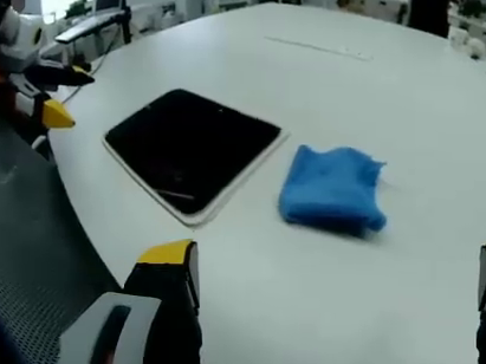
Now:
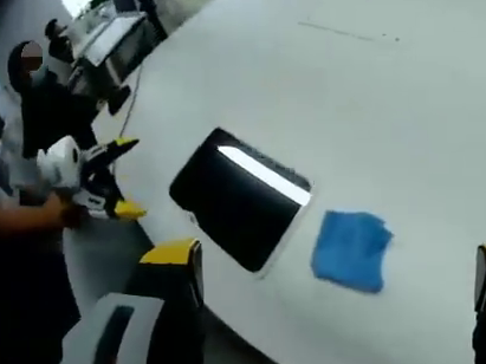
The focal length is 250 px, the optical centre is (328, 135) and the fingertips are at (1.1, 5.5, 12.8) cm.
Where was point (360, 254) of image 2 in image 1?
[347, 186]
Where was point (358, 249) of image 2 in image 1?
[344, 180]
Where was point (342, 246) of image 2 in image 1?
[321, 179]
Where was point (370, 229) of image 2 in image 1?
[356, 161]
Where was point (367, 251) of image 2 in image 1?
[355, 182]
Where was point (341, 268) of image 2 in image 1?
[322, 202]
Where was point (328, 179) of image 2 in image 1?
[299, 132]
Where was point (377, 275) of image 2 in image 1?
[374, 208]
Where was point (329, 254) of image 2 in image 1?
[304, 189]
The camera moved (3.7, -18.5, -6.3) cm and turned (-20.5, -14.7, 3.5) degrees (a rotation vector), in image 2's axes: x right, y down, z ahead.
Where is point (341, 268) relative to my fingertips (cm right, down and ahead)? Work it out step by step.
Match in image 1: (322, 202)
Lens distortion: too large to triangulate
Depth by eye: about 26.6 cm
Right of the camera: about 1.5 cm
Down from the camera: about 15.9 cm
Offset = (right, down, depth) - fingertips = (1.5, 15.9, 26.6) - (1.1, 5.5, 12.8) = (0.4, 10.4, 13.8) cm
Between the fingers? no
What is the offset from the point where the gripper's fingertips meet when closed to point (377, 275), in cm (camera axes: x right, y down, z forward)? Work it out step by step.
Match in image 1: (374, 208)
Lens distortion: too large to triangulate
Depth by eye: about 26.1 cm
Right of the camera: about 5.9 cm
Down from the camera: about 16.9 cm
Offset = (right, down, depth) - fingertips = (5.9, 16.9, 26.1) - (1.1, 5.5, 12.8) = (4.8, 11.4, 13.3) cm
Between the fingers? no
